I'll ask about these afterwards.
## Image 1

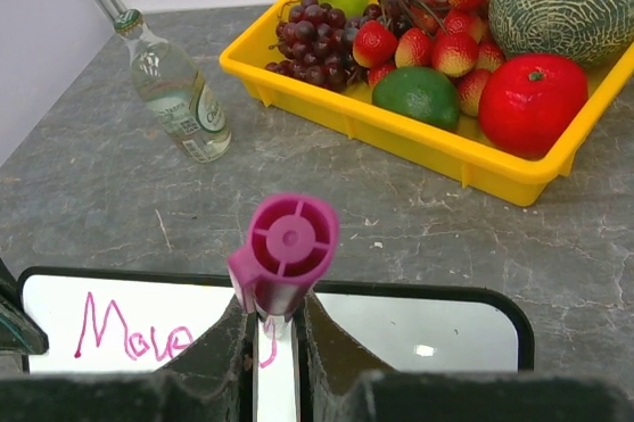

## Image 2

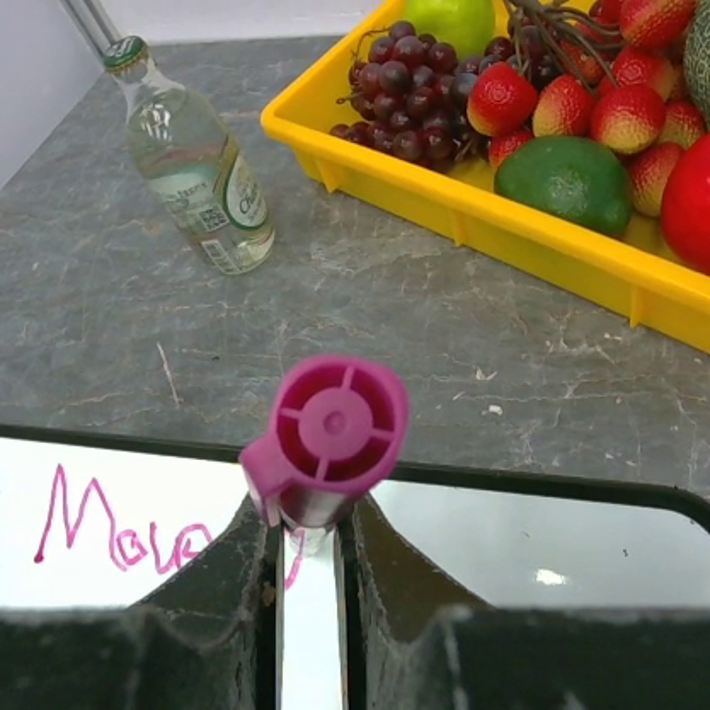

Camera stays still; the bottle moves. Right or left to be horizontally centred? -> right
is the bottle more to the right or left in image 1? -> left
